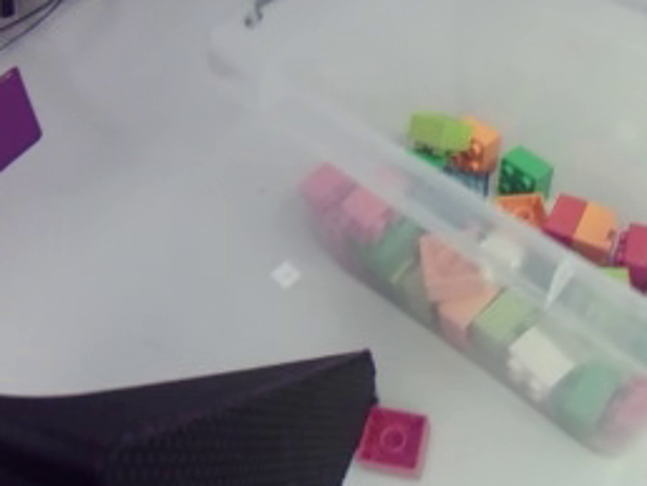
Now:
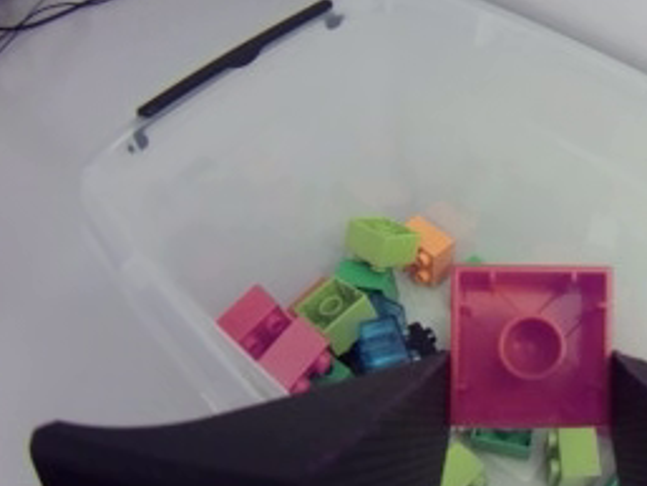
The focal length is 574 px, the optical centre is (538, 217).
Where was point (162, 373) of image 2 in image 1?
[230, 260]
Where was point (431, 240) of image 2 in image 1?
[482, 132]
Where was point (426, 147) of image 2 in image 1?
[480, 52]
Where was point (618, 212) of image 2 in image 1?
[643, 88]
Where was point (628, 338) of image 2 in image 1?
out of view
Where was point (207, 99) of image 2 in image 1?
out of view
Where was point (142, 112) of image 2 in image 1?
out of view
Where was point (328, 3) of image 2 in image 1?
out of view
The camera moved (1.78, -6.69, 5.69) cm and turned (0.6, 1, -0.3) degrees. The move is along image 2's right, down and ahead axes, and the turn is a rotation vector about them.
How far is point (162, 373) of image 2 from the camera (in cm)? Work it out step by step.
Match in image 1: (230, 260)
Lens distortion: too large to triangulate
Depth by eye: about 29.8 cm
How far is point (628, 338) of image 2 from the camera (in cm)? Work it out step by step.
Match in image 1: out of view, so can't triangulate
Depth by eye: about 30.0 cm
